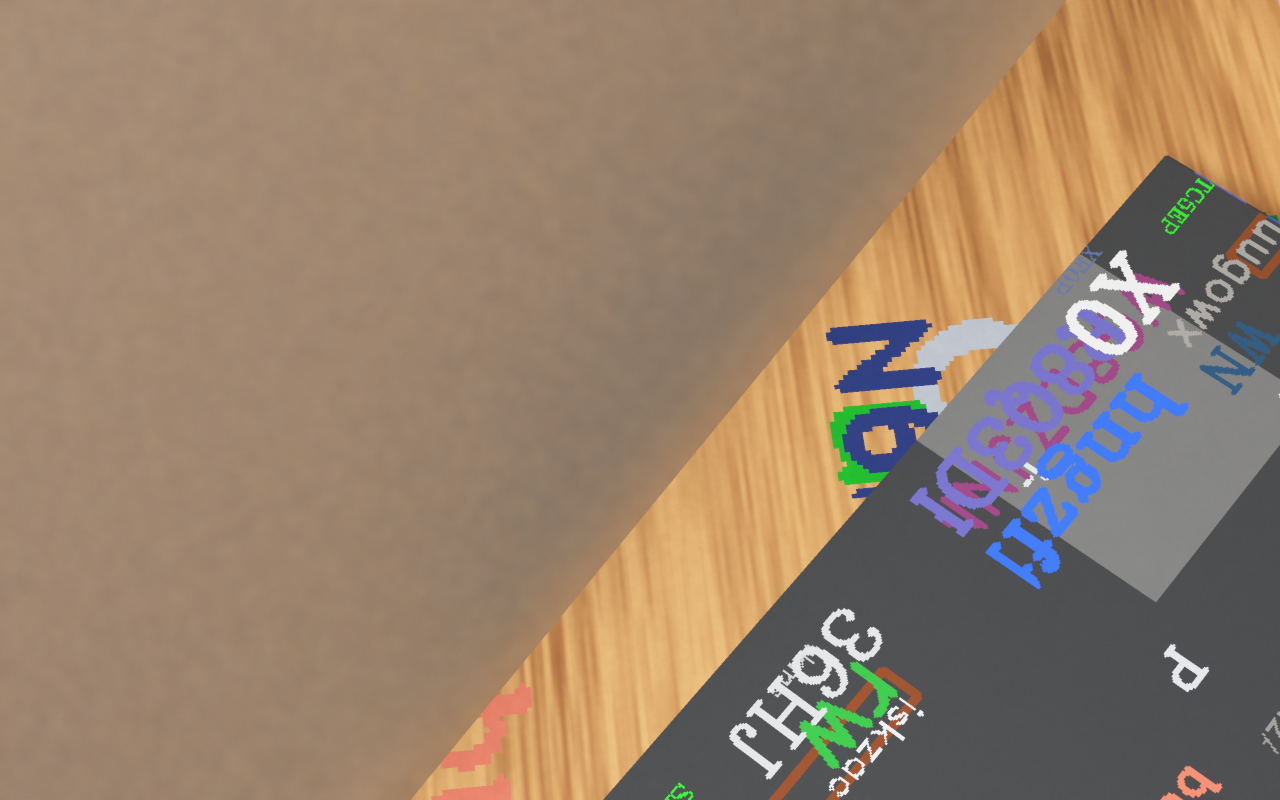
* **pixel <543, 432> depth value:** 29.2 cm
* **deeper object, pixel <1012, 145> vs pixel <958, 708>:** pixel <1012, 145>
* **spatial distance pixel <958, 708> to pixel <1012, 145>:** 10.7 cm
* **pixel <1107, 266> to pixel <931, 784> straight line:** 8.6 cm
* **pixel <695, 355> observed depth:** 32.6 cm
